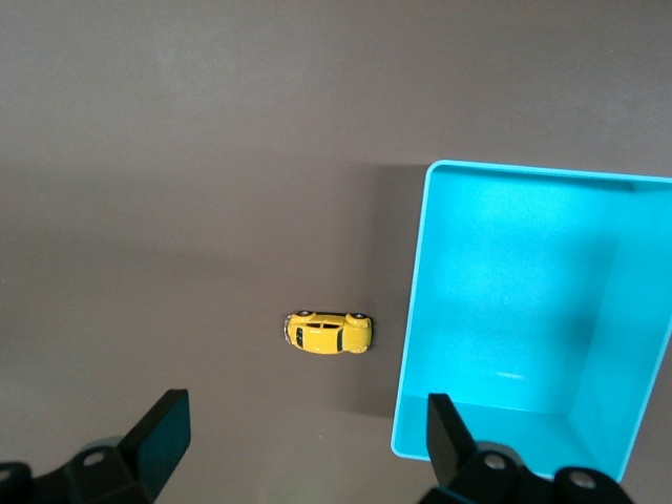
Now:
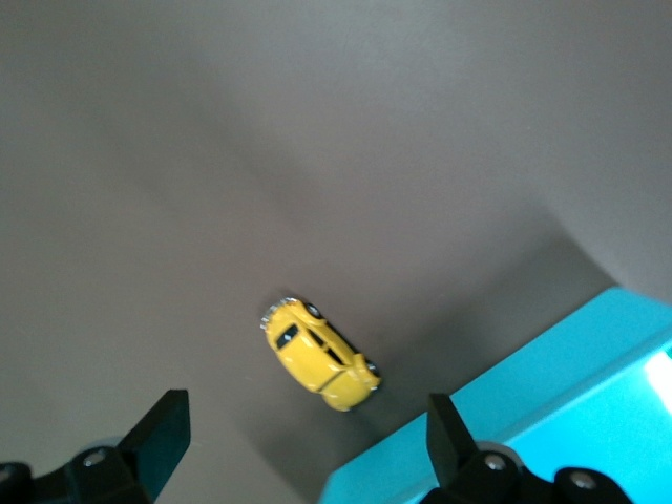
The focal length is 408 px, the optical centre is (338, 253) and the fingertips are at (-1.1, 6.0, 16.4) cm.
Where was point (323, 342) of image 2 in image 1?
[319, 324]
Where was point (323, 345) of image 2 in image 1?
[320, 325]
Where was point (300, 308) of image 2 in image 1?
[296, 317]
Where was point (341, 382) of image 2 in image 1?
[348, 336]
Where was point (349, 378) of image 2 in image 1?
[351, 331]
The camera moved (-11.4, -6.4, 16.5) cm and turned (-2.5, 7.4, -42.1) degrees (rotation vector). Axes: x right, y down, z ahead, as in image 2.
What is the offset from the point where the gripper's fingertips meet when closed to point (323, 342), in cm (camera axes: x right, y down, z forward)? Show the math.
Same point in image 1: (319, 324)
Lens distortion: small
With the camera's turn undone = (319, 324) rotated by (2.5, -7.4, 42.1) degrees = (233, 258)
Disparity in x = 233 - 323 = -90 px
Pixels from centre = 233 - 338 = -105 px
Depth = (focal length · move right - pixels from centre · move ahead) / disparity = (408 · (-11.4) - (-105) · 16.5) / (-90) = (-4651.2 - (-1732.5)) / (-90) = -2918.7 / (-90) = 32.4 cm
Right of the camera = (x - centre x) · depth / focal length = (323 - 338) · 32.4 / 408 = -1.2 cm
Down from the camera = (y - centre y) · depth / focal length = (342 - 253) · 32.4 / 408 = 7.1 cm
From the fingertips = (right, down, depth) - fingertips = (-1.2, 7.1, 32.4) - (-1.1, 6.0, 16.4) = (-0.1, 1.1, 16.0) cm
Would the fingertips close on that exact spot? no
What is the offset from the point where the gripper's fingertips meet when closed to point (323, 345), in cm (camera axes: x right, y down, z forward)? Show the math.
Same point in image 1: (320, 325)
Lens distortion: small
With the camera's turn undone = (320, 325) rotated by (2.5, -7.4, 42.1) degrees = (233, 260)
Disparity in x = 233 - 323 = -90 px
Pixels from centre = 233 - 338 = -105 px
Depth = (focal length · move right - pixels from centre · move ahead) / disparity = (408 · (-11.4) - (-105) · 16.5) / (-90) = (-4651.2 - (-1732.5)) / (-90) = -2918.7 / (-90) = 32.4 cm
Right of the camera = (x - centre x) · depth / focal length = (323 - 338) · 32.4 / 408 = -1.2 cm
Down from the camera = (y - centre y) · depth / focal length = (345 - 253) · 32.4 / 408 = 7.3 cm
From the fingertips = (right, down, depth) - fingertips = (-1.2, 7.3, 32.4) - (-1.1, 6.0, 16.4) = (-0.1, 1.3, 16.0) cm
Would the fingertips close on that exact spot? no
